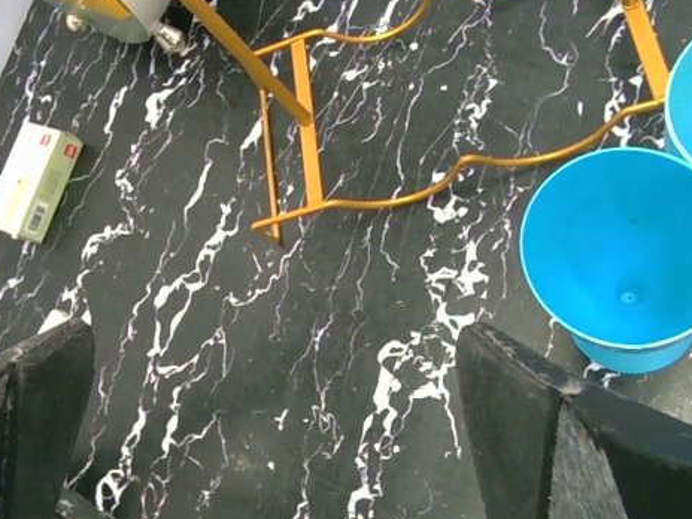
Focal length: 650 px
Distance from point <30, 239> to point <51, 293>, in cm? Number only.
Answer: 6.0
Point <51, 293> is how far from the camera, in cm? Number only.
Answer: 61.2
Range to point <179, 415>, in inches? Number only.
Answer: 20.5
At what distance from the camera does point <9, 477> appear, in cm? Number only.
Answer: 10.2
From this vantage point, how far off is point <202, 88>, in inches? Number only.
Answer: 23.8
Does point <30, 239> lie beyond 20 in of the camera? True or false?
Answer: true
